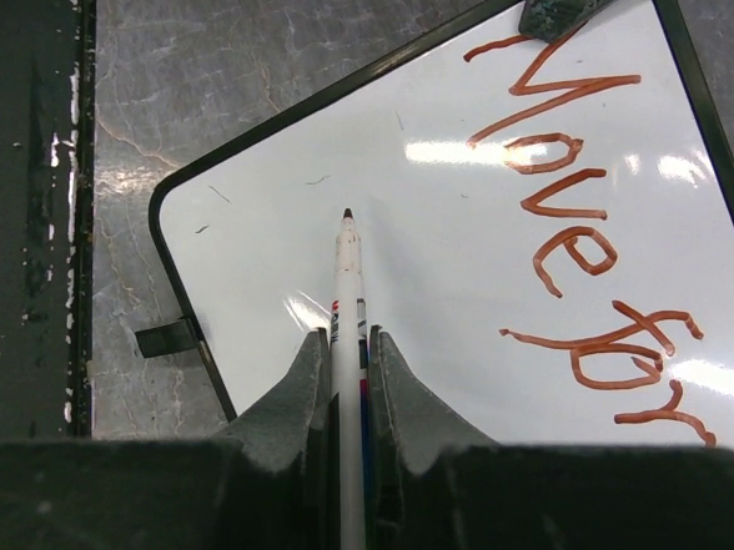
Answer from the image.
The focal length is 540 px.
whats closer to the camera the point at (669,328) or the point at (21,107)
point at (669,328)

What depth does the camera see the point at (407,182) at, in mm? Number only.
196

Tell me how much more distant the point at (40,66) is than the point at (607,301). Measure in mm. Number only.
70

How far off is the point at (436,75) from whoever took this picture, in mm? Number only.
187

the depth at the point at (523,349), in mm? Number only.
192

